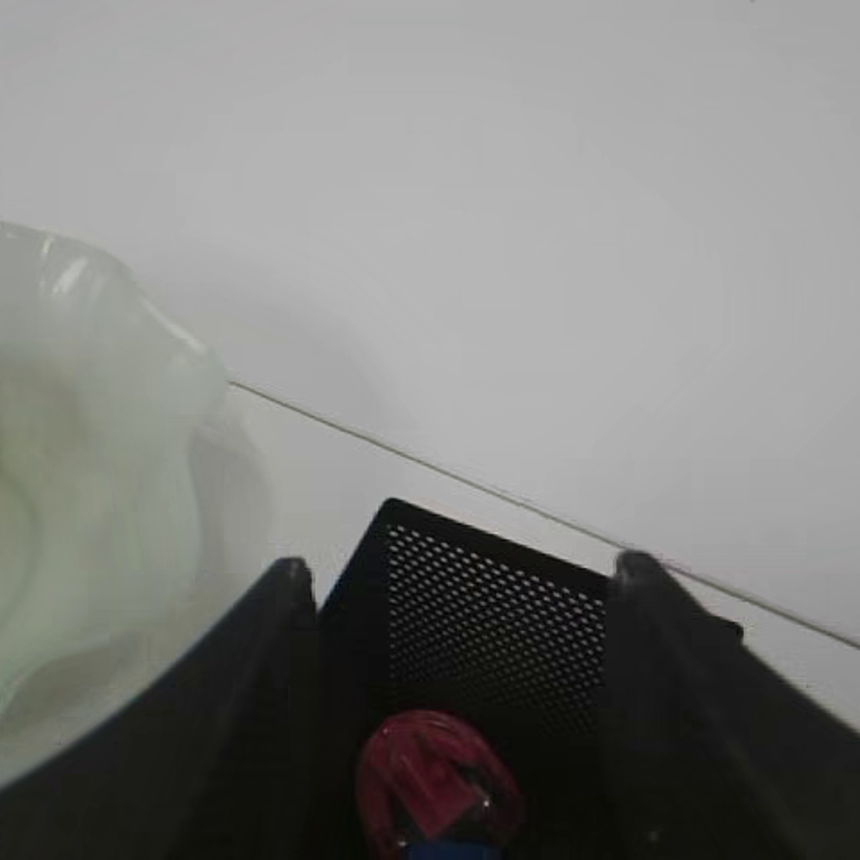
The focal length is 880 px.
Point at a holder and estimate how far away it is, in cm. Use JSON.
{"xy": [498, 611], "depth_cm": 18.1}
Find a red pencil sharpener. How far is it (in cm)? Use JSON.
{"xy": [436, 785], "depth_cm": 21.3}
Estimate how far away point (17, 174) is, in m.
0.425
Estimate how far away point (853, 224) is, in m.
0.424
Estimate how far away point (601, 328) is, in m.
0.369
